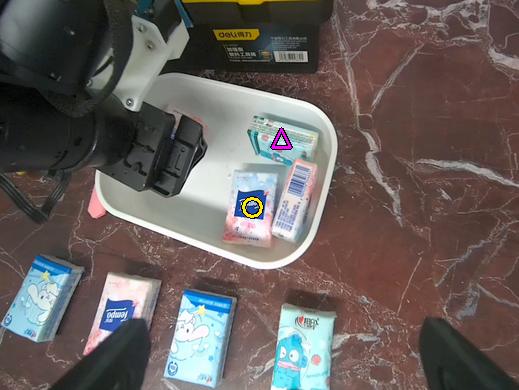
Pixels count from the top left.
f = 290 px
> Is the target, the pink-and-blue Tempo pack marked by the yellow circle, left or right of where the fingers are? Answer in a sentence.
To grasp the pink-and-blue Tempo pack marked by the yellow circle, the jaws have to slide left.
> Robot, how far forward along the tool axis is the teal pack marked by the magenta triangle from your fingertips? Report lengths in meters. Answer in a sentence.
The teal pack marked by the magenta triangle lies ahead of the gripper tips, along the gripper axis, by 0.225 m.
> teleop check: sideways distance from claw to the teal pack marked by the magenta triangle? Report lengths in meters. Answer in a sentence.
Measured left/right from the fingertips, the teal pack marked by the magenta triangle sits 0.004 m to the left.
